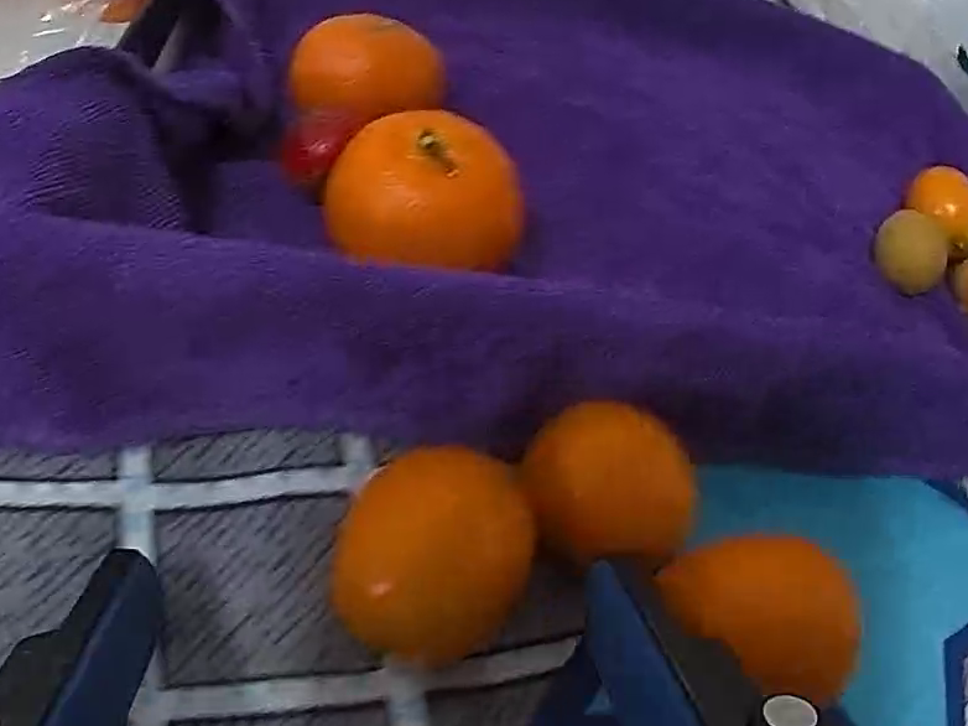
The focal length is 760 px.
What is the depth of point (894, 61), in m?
0.268
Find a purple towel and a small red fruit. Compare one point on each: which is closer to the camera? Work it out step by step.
Purple towel: at (114, 269), depth ~ 11.6 cm
Small red fruit: at (321, 134), depth ~ 17.1 cm
Depths: 11.6 < 17.1
Closer to the camera: purple towel
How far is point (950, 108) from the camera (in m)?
0.256
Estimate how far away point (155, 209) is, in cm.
14.6
